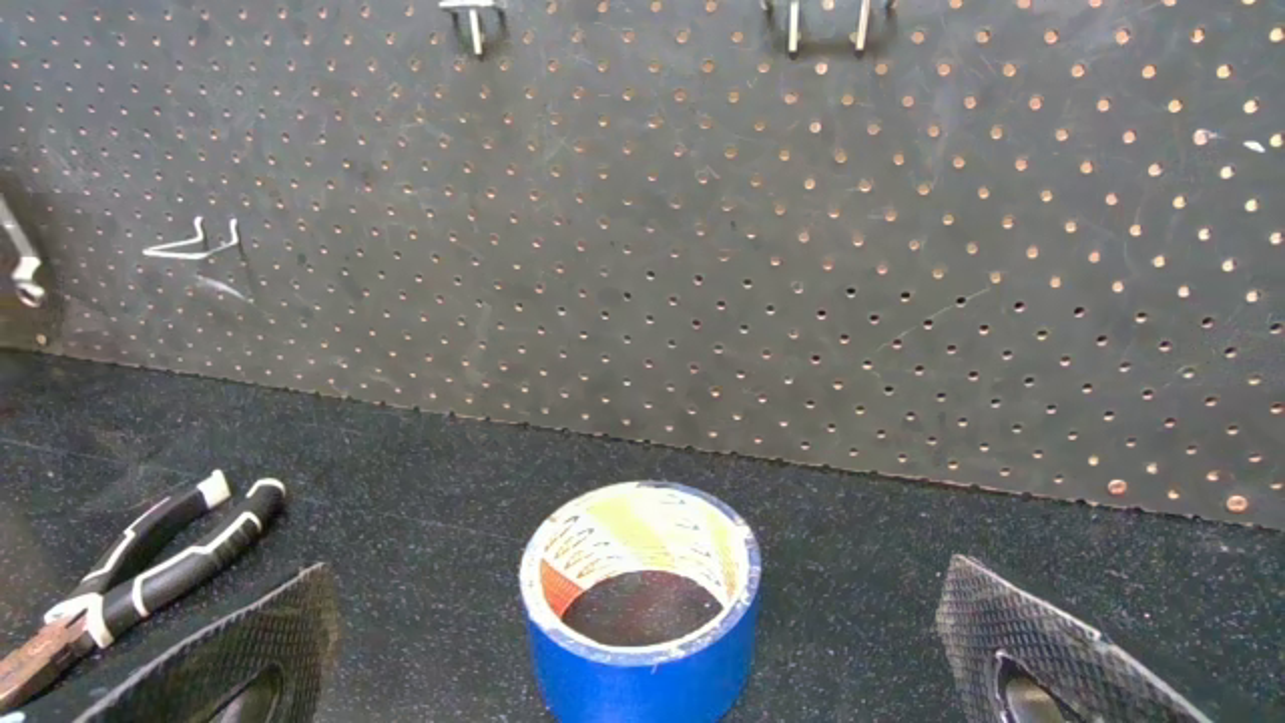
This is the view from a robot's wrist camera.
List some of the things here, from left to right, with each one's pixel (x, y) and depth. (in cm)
black-handled pliers: [119, 591]; 28.7 cm
blue tape roll: [603, 533]; 28.1 cm
black pegboard: [1029, 246]; 29.3 cm

